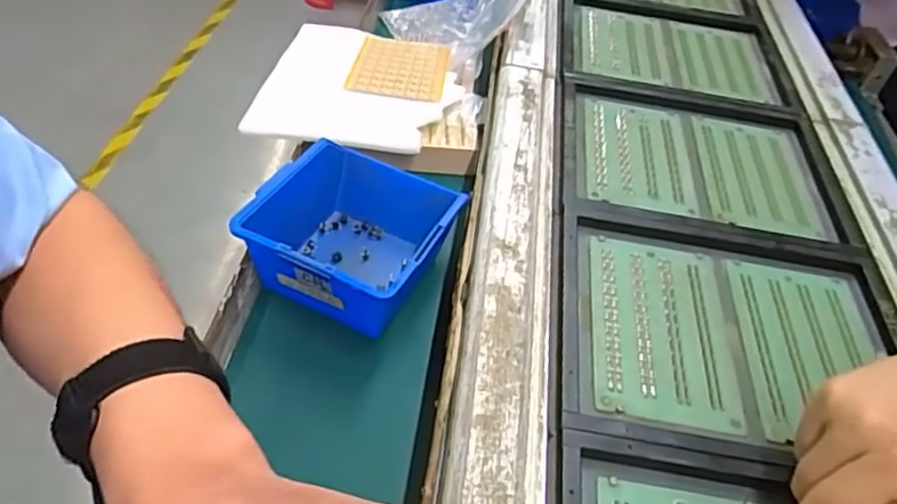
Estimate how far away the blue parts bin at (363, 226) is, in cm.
47.6
